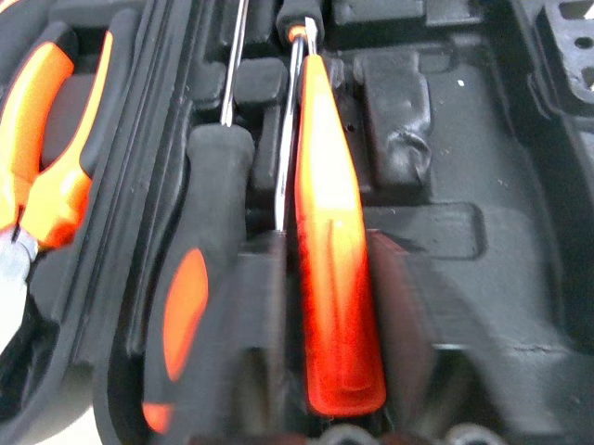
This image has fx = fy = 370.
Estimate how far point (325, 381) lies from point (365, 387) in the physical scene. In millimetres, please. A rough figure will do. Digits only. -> 8
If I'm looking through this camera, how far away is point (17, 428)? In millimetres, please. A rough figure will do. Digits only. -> 90
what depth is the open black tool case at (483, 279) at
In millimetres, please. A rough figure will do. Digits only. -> 109
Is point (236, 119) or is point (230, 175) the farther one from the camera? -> point (236, 119)
